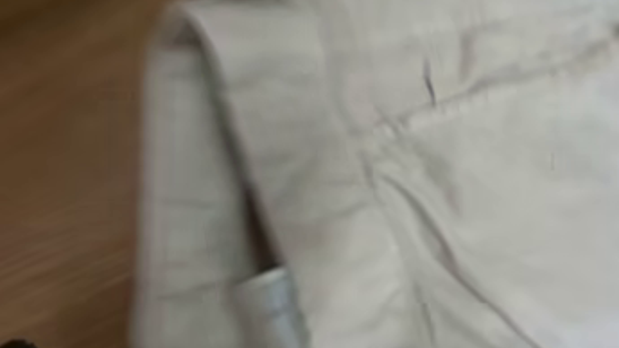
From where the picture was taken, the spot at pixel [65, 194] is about 248 millimetres away.
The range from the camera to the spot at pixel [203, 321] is 237 millimetres.
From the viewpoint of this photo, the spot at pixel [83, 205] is 247 millimetres away.
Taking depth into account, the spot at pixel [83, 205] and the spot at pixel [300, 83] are 106 millimetres apart.
